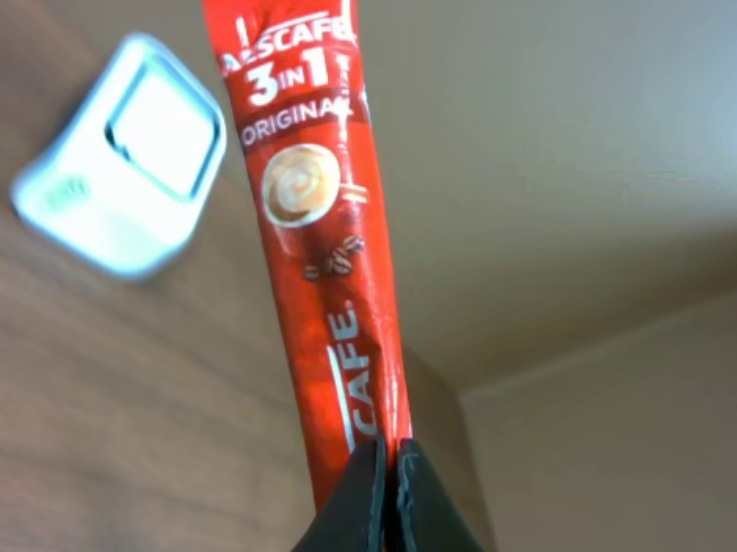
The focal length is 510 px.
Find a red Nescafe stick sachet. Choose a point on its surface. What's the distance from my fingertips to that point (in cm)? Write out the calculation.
Where the fingertips would meet: at (387, 461), depth ≈ 9.5 cm
Red Nescafe stick sachet: at (284, 35), depth ≈ 8.3 cm
Ahead = object depth - fingertip depth = 8.3 - 9.5 = -1.2 cm
Right of the fingertips ≈ -1.7 cm
Down from the fingertips ≈ -7.4 cm
Straight-line distance = √(ahead² + right² + down²) = √((-1.2)² + (-1.7)² + (-7.4)²) = 7.7 cm
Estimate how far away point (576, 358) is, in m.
0.91
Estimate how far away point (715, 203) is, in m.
0.68
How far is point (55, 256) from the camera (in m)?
0.30
